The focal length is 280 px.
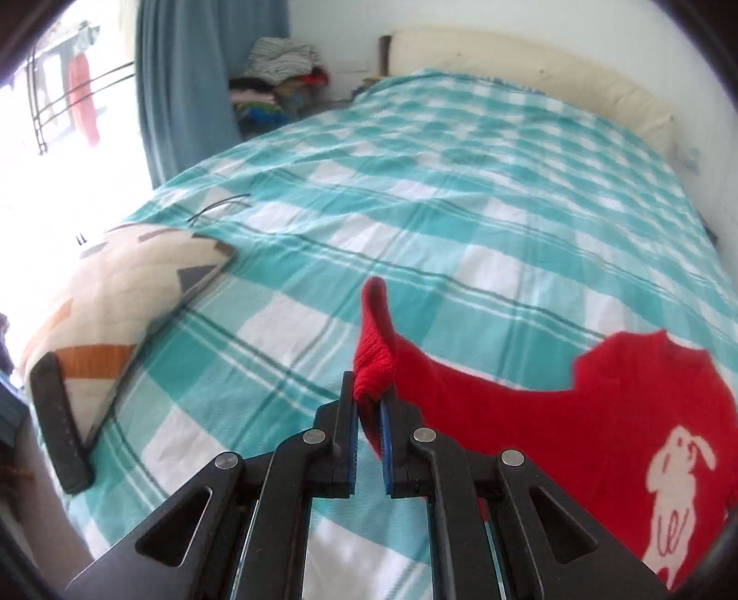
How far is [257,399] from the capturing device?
233 millimetres

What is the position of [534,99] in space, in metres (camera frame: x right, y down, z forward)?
(0.735, -0.905, 0.820)

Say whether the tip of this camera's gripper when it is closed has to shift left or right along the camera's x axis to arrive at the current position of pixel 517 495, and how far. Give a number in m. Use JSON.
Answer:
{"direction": "right", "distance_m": 0.036}

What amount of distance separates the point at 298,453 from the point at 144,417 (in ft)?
0.869

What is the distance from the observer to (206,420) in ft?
0.709

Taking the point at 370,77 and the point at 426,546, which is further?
the point at 370,77

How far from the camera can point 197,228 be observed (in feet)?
1.404

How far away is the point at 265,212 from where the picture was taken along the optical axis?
0.443m

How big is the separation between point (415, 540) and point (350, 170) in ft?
1.923

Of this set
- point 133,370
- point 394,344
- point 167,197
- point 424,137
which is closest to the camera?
point 394,344

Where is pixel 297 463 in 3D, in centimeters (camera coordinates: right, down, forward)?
(-1.7, 4.0, 6.3)

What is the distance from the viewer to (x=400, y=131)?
2.503 ft

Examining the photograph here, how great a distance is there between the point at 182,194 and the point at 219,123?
1.080 meters

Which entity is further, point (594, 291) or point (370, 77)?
point (370, 77)

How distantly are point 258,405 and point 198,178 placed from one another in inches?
24.26

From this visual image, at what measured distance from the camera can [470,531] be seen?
0.041m

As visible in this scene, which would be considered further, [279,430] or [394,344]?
[279,430]

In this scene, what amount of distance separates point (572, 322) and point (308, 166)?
0.557m

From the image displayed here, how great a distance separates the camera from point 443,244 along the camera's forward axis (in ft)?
1.155

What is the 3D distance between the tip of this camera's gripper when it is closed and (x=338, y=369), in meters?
0.126

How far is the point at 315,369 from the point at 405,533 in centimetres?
16.2

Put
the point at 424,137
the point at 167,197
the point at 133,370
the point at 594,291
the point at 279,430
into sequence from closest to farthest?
the point at 279,430 → the point at 133,370 → the point at 594,291 → the point at 167,197 → the point at 424,137

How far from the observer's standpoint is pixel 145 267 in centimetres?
27.5

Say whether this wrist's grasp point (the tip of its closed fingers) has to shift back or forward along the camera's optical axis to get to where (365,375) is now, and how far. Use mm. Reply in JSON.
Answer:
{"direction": "back", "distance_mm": 33}

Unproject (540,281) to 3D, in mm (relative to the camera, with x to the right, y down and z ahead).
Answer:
(213, -31, 298)

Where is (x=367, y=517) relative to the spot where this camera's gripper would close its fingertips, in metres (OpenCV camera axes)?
(0.001, 0.119, 0.036)

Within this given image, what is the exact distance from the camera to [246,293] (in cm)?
32.2
